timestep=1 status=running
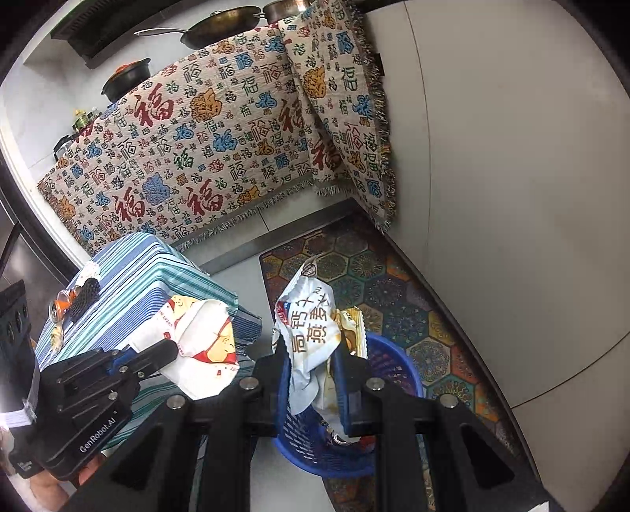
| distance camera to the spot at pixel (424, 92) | 30.6 centimeters |
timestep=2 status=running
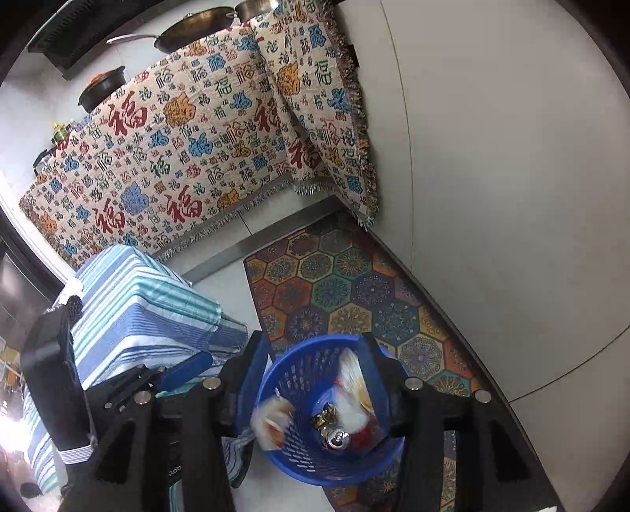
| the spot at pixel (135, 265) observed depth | 35.1 centimeters |
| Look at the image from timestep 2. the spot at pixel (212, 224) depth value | 78.8 centimeters |
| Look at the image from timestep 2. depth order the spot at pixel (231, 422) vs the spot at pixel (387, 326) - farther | the spot at pixel (387, 326) |
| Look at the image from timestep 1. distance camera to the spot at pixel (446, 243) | 47.1 centimeters |
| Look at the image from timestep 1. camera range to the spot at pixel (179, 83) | 44.1 centimeters |
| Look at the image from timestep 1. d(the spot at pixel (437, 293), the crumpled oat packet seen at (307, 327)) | 57.4 centimeters |
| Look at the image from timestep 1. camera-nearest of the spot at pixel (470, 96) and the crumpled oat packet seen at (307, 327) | the crumpled oat packet seen at (307, 327) |
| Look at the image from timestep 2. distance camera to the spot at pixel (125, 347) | 23.1 centimeters |
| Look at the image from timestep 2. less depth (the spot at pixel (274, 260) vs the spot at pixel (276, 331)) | the spot at pixel (276, 331) |
